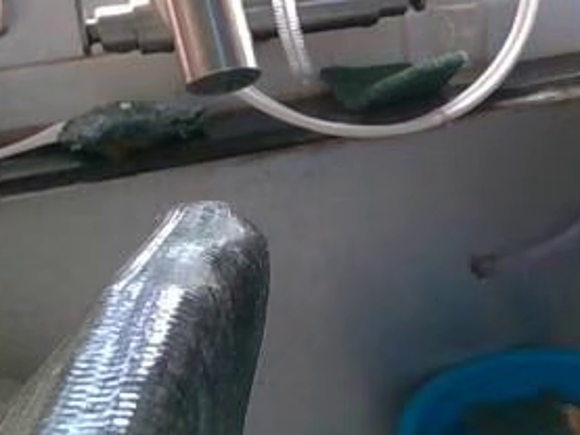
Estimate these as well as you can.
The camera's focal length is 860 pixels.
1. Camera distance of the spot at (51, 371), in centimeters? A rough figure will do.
7 centimeters
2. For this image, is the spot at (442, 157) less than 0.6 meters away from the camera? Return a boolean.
true
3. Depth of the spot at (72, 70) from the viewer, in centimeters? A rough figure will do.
50 centimeters
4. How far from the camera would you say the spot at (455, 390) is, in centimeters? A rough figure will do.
51 centimeters
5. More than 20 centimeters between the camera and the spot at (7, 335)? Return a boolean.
true
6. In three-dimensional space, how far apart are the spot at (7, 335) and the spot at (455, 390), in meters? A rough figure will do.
0.26 meters
